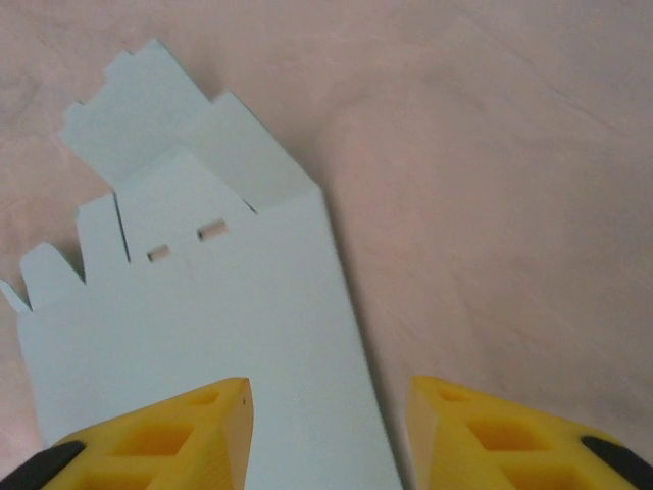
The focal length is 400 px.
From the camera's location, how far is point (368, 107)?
14.2 cm

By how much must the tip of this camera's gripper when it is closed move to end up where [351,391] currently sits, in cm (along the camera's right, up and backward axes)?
(1.0, -2.1, -6.3)

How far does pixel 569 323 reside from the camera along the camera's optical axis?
0.371ft

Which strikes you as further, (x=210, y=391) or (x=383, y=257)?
(x=383, y=257)

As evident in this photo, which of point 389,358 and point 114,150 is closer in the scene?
point 389,358

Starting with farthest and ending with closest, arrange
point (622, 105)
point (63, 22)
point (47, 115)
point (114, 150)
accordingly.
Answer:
point (47, 115)
point (63, 22)
point (114, 150)
point (622, 105)

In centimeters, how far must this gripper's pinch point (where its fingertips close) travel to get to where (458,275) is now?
6.2

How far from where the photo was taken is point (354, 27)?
0.468 feet

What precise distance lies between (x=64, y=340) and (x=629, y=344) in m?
0.326

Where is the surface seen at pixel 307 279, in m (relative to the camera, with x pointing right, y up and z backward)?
(-0.006, -0.013, -0.163)

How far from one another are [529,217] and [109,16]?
243 millimetres

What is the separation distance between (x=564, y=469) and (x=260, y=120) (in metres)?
0.153

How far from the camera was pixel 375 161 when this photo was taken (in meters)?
0.142

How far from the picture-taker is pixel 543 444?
0.062 m

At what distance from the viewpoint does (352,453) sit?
0.158 m

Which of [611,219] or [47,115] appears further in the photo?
[47,115]

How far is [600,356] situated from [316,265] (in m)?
0.096

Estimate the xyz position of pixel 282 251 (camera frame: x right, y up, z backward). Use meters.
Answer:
(-0.017, -0.002, -0.169)

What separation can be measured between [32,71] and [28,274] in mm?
148

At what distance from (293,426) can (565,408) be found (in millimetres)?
106

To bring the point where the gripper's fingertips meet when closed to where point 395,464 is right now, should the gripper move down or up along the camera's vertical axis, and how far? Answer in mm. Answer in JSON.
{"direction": "down", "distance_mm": 46}

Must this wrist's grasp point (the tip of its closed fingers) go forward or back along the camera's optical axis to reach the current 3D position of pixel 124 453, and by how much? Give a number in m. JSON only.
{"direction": "back", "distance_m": 0.028}

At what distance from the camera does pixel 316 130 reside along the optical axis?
15.5 centimetres

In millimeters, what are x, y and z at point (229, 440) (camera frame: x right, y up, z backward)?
(-17, -36, -75)

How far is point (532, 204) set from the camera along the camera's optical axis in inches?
4.57

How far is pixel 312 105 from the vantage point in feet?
0.508

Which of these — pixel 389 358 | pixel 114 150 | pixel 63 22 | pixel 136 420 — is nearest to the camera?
pixel 136 420
